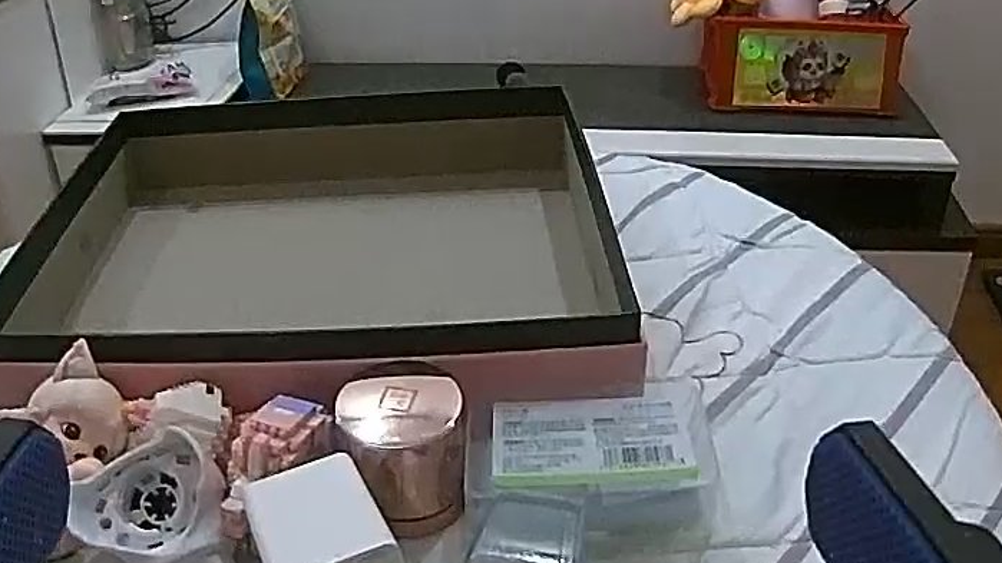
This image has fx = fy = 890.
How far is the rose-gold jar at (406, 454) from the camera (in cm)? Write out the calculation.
True size ≈ 4.0 cm
Edge pixels: (349, 454), (465, 454)
Apparent size = 465 − 349 = 116 px
Depth = focal length × true size / apparent size = 890 × 4.0 / 116 = 30.7 cm
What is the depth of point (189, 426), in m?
0.310
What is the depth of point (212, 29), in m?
1.664
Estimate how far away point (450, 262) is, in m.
0.461
